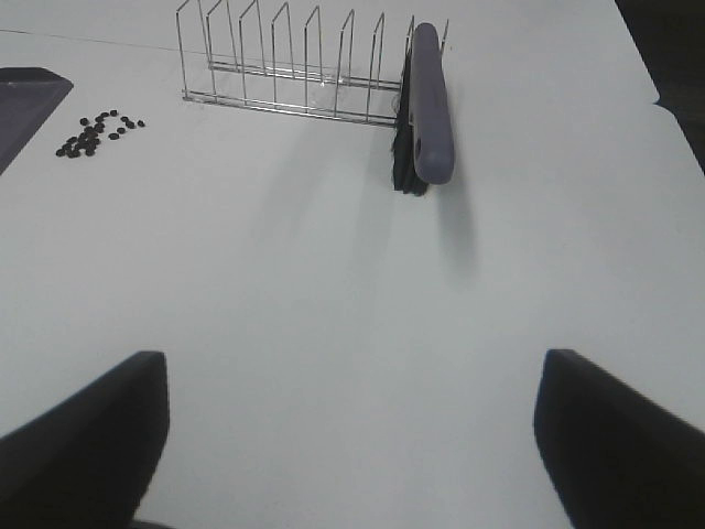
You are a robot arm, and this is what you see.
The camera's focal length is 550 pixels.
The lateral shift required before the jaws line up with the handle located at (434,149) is 6.3 centimetres right.
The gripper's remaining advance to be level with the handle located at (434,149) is 28.0 centimetres.
